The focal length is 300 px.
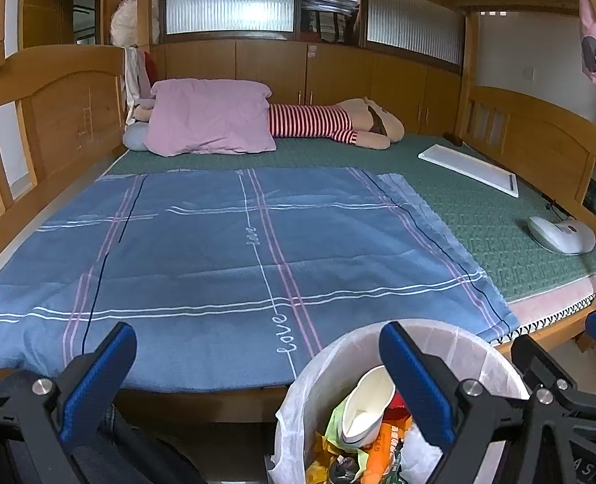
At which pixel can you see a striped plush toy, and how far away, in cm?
(336, 120), 127.5 cm

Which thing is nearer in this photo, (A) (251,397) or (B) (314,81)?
(A) (251,397)

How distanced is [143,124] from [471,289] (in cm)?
125.4

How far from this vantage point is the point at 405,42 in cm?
144.6

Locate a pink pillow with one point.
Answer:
[211, 115]

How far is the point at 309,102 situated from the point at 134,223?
4.207ft

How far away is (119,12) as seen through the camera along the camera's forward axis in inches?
41.45

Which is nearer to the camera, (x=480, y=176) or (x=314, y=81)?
(x=480, y=176)

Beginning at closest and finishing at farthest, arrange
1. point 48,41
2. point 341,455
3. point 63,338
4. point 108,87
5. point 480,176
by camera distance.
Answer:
1. point 341,455
2. point 63,338
3. point 108,87
4. point 480,176
5. point 48,41

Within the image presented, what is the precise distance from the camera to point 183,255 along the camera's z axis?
517 millimetres

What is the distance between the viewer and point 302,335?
400 mm

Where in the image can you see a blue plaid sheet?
(229, 249)

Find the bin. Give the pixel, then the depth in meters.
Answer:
[317,376], 0.276 meters

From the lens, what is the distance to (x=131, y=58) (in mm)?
985

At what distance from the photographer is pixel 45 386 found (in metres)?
0.05

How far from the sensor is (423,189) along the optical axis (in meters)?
0.91

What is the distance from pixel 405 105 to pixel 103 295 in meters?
1.83

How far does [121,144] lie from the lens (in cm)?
104.7

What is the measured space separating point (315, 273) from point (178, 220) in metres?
0.32

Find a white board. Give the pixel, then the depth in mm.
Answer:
(469, 166), 1230 mm

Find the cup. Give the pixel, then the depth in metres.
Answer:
(366,405), 0.269 metres

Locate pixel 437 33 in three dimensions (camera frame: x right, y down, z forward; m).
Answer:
(0.953, -1.316, 1.416)

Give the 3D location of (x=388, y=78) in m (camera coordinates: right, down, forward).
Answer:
(0.565, -0.956, 1.523)
